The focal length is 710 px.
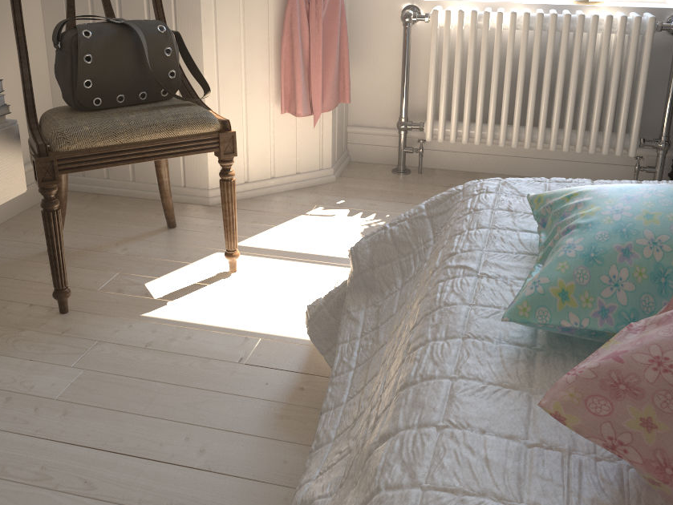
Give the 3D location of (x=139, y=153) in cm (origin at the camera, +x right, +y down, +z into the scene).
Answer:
(-51, -26, 181)

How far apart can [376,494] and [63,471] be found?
0.91 metres

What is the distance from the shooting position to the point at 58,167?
171cm

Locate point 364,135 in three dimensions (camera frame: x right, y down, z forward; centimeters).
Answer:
(12, -50, 299)

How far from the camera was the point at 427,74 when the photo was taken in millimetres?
2830

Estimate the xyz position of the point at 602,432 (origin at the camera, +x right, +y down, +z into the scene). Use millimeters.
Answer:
(215, 144, 595)

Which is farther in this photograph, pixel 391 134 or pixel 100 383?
pixel 391 134

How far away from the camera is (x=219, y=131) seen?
75.5 inches

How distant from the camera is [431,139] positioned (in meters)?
2.78

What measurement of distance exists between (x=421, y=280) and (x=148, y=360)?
31.3 inches

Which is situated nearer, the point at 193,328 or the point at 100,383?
the point at 100,383

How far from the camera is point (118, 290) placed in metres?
1.97

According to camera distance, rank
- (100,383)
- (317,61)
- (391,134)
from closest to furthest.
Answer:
(100,383) < (317,61) < (391,134)

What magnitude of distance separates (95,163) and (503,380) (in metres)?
1.32

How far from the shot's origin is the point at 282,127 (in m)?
2.61

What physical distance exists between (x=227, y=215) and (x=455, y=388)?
135 centimetres

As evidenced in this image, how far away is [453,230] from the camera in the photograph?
3.80 feet

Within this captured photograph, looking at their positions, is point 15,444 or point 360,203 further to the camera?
point 360,203

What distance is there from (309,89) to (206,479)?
1.58 meters

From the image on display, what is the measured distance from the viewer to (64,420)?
1.47 m

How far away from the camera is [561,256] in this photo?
81 centimetres

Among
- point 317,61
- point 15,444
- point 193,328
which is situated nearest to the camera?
point 15,444

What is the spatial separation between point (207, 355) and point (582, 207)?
1044 millimetres
